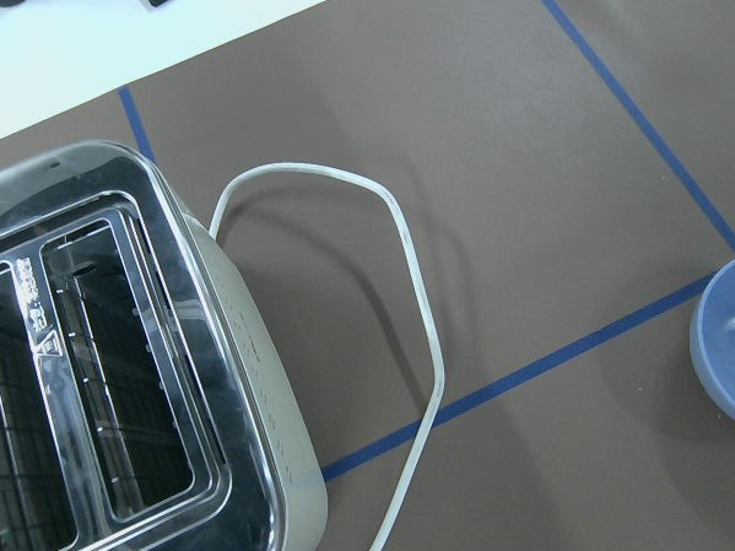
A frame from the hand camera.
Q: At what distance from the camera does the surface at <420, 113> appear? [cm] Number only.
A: 51.0
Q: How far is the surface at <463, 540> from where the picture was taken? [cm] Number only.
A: 39.0
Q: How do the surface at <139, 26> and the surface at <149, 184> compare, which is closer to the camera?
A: surface at <149, 184>
